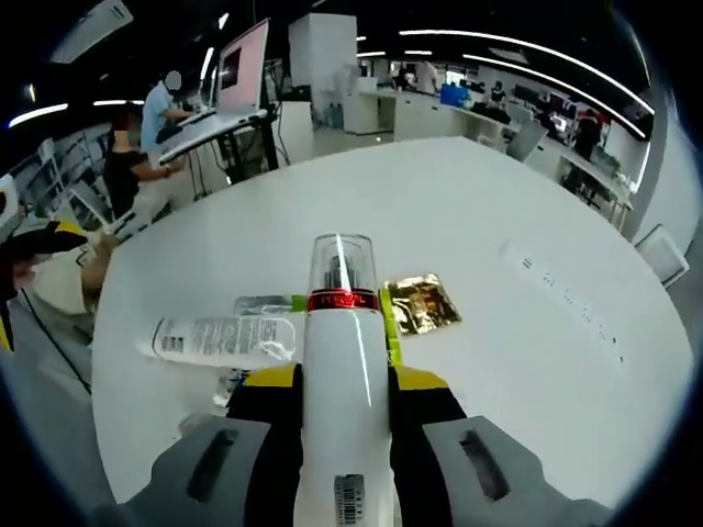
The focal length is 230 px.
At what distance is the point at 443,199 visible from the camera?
372 millimetres

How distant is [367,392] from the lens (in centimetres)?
8.8

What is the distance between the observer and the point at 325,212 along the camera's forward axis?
346 mm

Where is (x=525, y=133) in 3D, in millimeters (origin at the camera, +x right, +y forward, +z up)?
(1417, 1219, 1051)

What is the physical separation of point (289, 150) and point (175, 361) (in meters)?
1.95

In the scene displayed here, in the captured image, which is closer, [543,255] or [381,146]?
[543,255]

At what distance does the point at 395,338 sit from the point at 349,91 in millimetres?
3731

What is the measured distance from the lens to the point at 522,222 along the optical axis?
32.9 cm

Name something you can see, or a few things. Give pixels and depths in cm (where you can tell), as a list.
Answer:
- gold packet [425, 302]: 22.2 cm
- white tube [225, 338]: 17.4 cm
- white table [549, 362]
- white bottle [342, 373]: 9.1 cm

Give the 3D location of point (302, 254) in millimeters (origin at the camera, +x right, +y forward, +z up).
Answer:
(-55, 281, 13)

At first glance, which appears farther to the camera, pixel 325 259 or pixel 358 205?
pixel 358 205

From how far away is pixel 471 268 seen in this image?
255 millimetres

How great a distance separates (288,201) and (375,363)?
13.31 inches

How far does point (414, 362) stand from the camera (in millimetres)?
180

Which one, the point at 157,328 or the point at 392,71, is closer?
the point at 157,328

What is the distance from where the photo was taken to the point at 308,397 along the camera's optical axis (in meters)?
0.09

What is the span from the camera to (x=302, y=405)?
0.290ft

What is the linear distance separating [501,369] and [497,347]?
0.02 metres
